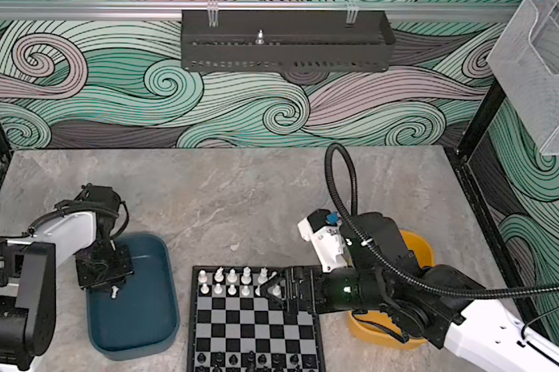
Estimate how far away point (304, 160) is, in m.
1.243
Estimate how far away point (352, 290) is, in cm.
63.7
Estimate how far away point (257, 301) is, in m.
0.948
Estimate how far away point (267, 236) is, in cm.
108.6
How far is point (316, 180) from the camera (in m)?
1.193
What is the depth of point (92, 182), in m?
1.179
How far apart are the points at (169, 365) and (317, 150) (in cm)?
66.8
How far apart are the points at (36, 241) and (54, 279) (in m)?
0.050
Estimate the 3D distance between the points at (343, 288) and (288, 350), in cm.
28.4
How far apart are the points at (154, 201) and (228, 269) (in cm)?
28.3
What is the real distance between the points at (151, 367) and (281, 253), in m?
0.364
